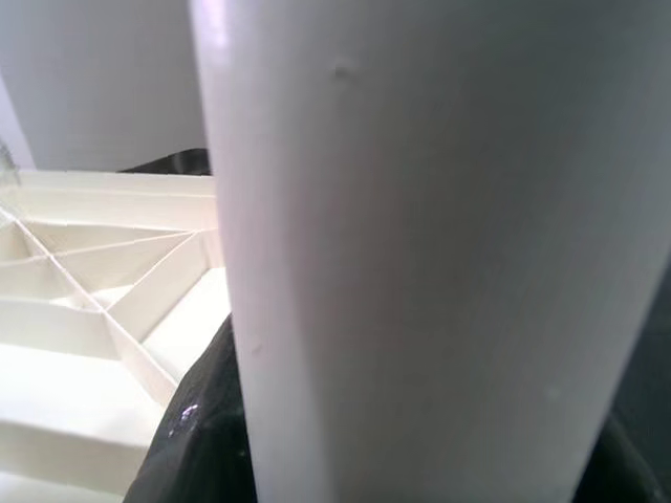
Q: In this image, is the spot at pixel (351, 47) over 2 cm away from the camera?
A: Yep.
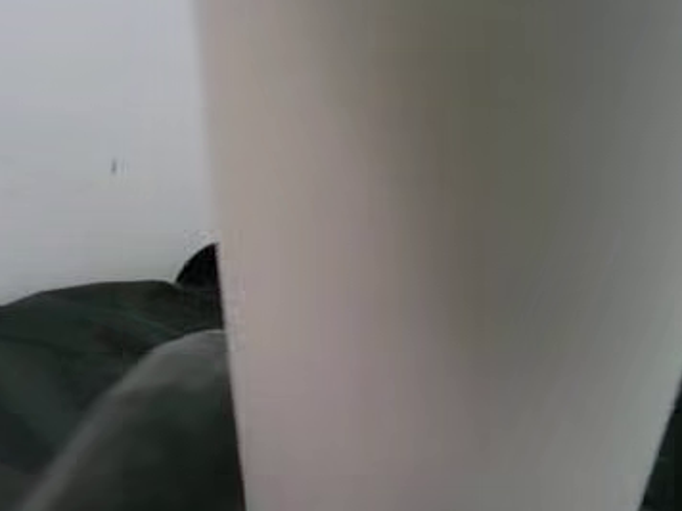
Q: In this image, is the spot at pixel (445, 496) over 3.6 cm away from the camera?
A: Yep.
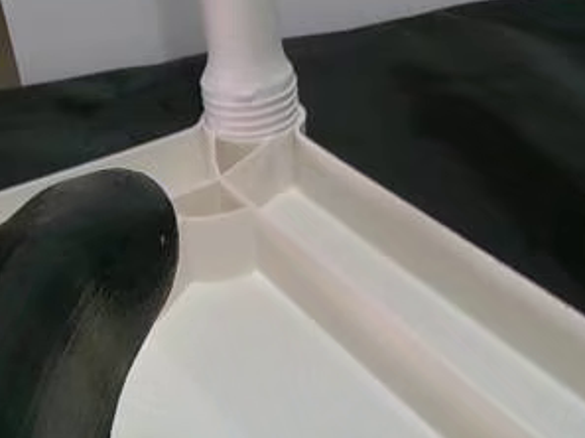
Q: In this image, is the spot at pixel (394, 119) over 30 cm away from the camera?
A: Yep.
